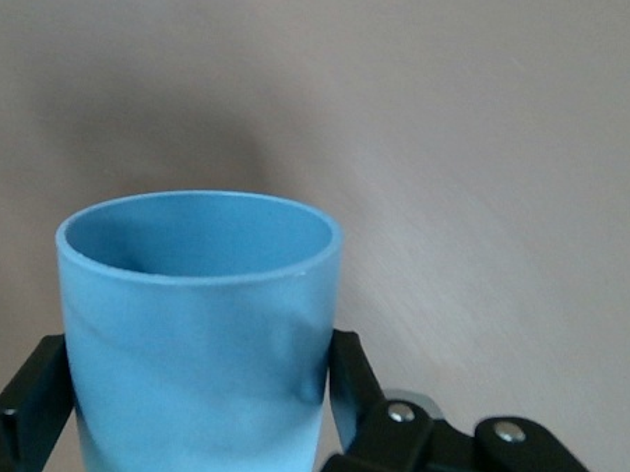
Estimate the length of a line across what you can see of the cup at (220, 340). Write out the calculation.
True size: about 6.8 cm
Opposite edges: (66, 340), (328, 340)
Size in the image = 328 - 66 = 262 px
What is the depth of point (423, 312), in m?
0.237
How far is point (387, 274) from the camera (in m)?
0.238
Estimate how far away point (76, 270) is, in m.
0.130
